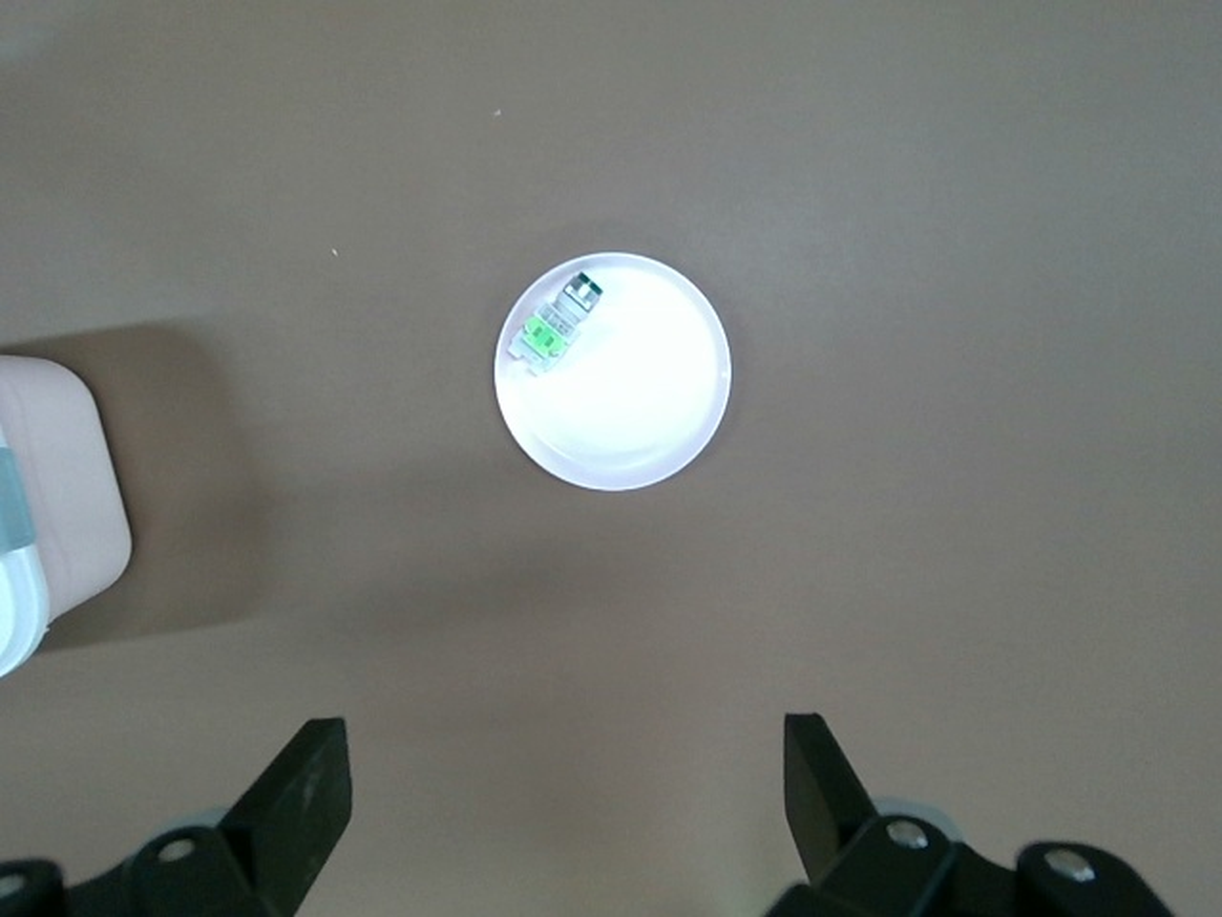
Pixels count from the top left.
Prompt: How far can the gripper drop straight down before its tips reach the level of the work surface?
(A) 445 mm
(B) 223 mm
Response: (A) 445 mm

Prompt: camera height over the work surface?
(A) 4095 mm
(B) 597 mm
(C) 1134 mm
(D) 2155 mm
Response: (B) 597 mm

